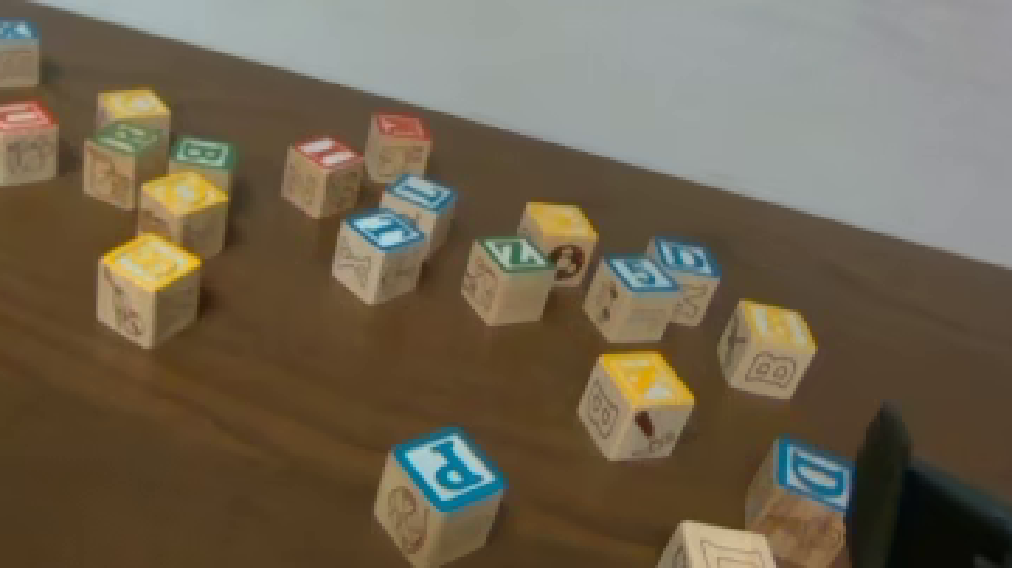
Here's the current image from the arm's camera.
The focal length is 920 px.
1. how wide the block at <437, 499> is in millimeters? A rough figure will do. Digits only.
41
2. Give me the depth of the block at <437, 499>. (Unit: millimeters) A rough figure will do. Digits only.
285
